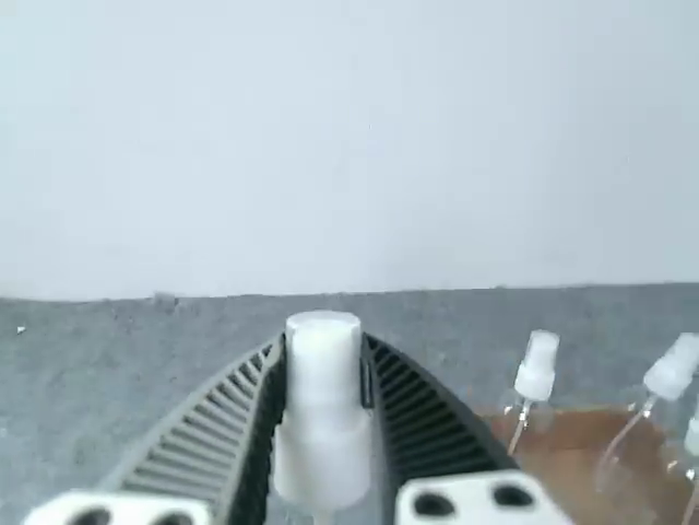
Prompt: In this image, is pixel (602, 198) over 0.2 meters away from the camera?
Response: Yes.

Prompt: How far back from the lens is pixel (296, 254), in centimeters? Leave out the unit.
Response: 53.2

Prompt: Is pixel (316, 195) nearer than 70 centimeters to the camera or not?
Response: Yes.

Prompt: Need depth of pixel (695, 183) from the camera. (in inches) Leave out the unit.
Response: 19.5

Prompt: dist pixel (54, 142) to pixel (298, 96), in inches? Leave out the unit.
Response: 9.5

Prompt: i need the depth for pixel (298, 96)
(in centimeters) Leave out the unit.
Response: 44.8

